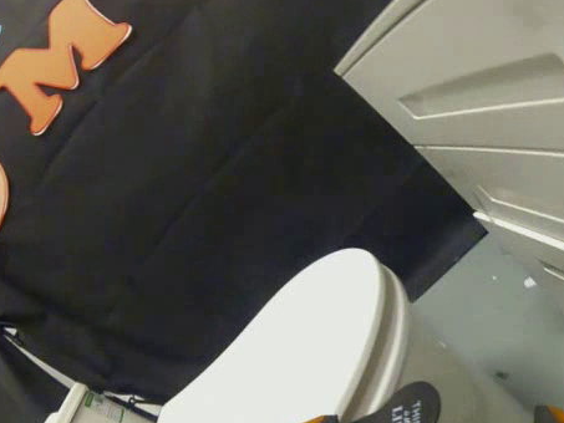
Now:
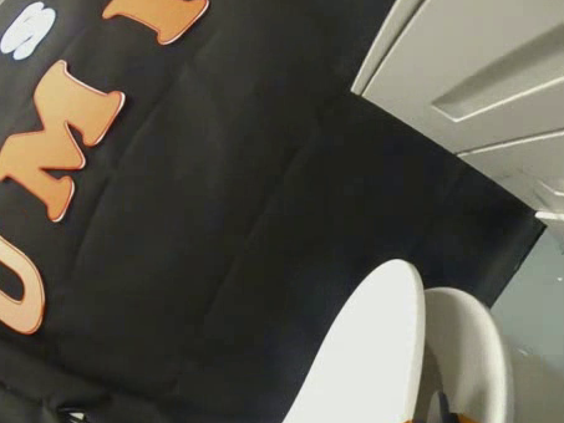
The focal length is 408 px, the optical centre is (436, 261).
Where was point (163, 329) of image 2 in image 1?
[113, 256]
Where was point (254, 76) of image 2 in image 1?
[255, 33]
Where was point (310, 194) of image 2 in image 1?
[277, 152]
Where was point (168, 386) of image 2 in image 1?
[106, 311]
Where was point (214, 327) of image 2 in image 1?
[160, 262]
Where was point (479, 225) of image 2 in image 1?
[431, 214]
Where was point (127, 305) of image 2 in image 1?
[85, 228]
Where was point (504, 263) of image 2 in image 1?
[446, 253]
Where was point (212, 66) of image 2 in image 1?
[219, 16]
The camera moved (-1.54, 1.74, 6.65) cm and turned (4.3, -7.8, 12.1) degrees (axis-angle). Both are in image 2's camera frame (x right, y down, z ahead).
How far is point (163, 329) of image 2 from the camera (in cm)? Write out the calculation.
Same point in image 1: (113, 256)
Lens distortion: too large to triangulate
Depth ~ 80.0 cm
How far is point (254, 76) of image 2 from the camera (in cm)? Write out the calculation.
Same point in image 1: (255, 33)
Lens distortion: too large to triangulate
Depth ~ 72.7 cm
